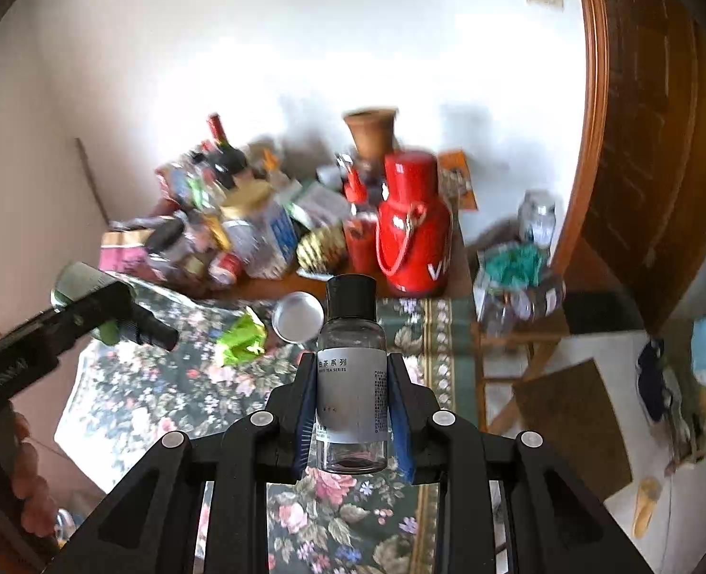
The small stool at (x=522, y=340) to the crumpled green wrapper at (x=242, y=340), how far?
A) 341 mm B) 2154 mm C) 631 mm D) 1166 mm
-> C) 631 mm
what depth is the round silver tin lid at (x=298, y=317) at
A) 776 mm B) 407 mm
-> B) 407 mm
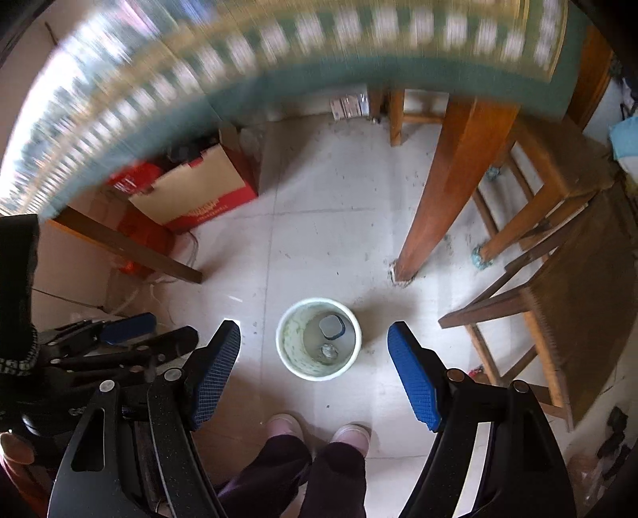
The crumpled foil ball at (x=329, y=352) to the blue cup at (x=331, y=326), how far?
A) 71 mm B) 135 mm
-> A) 71 mm
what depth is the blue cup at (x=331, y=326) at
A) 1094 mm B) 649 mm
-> B) 649 mm
